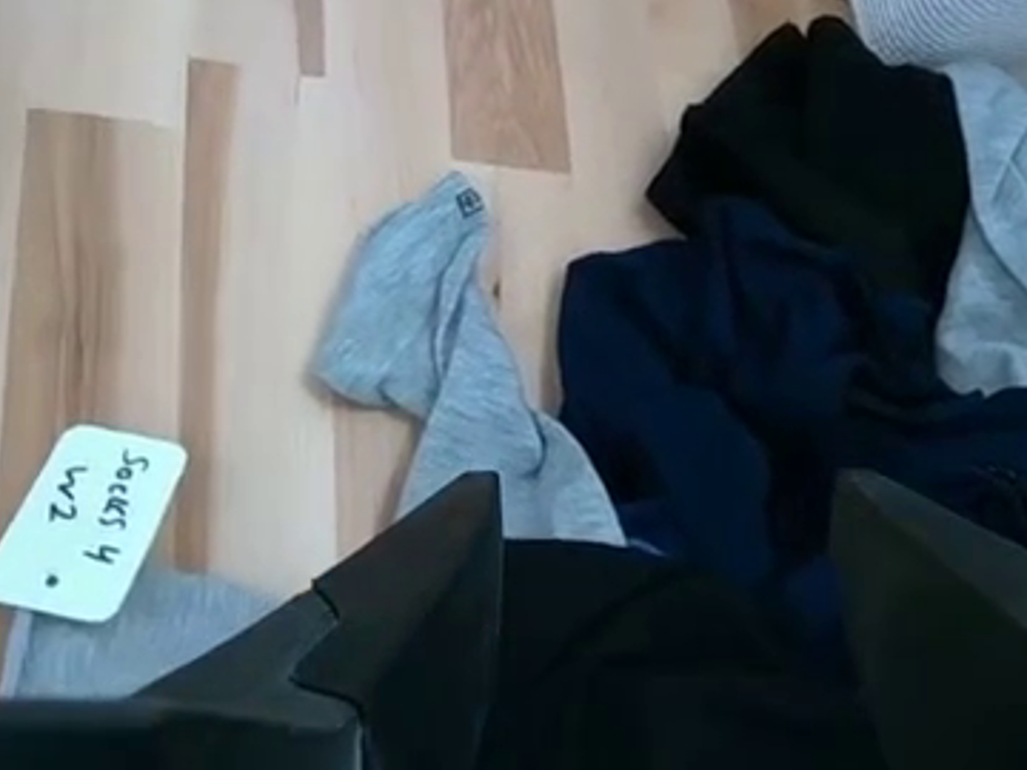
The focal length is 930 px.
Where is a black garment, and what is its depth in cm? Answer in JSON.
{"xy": [671, 751], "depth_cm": 22.6}
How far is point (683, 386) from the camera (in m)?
0.292
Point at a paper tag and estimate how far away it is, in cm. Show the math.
Pixel: (78, 540)
Opposite edges: (40, 611), (128, 435)
Apparent span = sqrt((128 - 40)^2 + (611 - 435)^2) = 197 px
Real span: about 4.9 cm
Distance from the camera = focal length * real span / apparent span = 930 * 4.9 / 197 = 23.1 cm
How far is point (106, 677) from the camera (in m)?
0.218
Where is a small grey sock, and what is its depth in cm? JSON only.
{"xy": [69, 660], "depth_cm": 21.9}
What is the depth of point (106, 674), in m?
0.218
